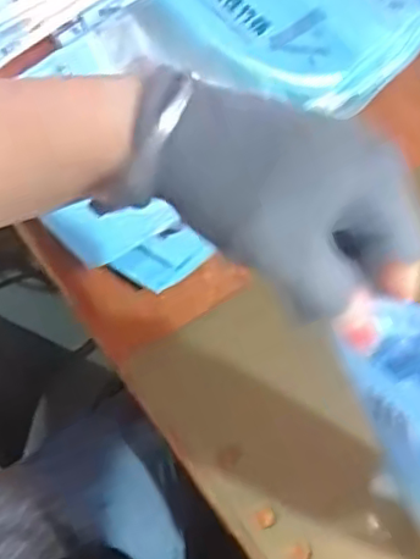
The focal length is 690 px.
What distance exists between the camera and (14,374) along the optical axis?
1.052 metres

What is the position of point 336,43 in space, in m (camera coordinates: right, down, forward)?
(0.116, -0.217, 0.646)

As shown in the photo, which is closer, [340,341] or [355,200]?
[355,200]

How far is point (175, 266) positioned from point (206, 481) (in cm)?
16.7

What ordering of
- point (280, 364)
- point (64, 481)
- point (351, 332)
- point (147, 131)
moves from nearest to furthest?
point (147, 131), point (351, 332), point (64, 481), point (280, 364)

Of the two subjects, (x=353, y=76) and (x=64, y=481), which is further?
(x=353, y=76)

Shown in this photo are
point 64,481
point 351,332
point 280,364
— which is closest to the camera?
point 351,332

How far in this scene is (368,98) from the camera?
2.107 feet

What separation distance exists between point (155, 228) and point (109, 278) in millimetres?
55

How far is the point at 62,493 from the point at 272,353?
219 mm

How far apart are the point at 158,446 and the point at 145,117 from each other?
0.384 m

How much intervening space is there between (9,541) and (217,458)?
0.520ft

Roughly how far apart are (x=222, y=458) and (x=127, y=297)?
0.504ft

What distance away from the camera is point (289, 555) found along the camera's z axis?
18.34 inches

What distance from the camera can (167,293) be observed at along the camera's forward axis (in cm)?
56.0

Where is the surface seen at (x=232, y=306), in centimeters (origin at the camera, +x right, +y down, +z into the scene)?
(1.9, 2.4, 58.0)

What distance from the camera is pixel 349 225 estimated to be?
267mm

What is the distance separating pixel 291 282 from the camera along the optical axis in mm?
265

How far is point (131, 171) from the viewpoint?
248 millimetres

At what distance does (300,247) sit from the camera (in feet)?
0.830

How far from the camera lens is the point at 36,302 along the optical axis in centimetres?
114.0

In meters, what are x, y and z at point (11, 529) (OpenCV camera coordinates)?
(-0.143, 0.180, 0.488)
